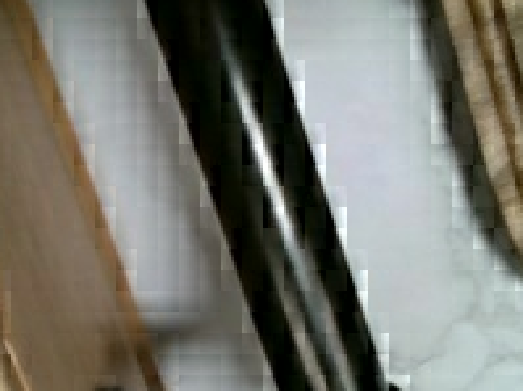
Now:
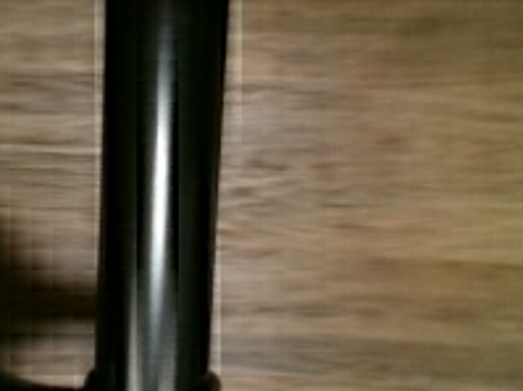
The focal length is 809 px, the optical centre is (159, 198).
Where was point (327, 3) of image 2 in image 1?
out of view
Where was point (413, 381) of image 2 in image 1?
out of view
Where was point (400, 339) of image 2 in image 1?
out of view
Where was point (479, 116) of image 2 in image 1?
out of view
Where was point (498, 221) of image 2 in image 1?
out of view
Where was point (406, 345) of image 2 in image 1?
out of view
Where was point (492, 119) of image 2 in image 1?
out of view
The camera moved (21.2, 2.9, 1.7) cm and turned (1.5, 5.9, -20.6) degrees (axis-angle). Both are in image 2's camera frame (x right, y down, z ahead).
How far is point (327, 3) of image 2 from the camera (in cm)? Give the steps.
In image 1: out of view, so can't triangulate
Depth by eye ≈ 20.0 cm
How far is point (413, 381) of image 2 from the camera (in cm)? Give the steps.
In image 1: out of view, so can't triangulate
Depth by eye ≈ 21.4 cm
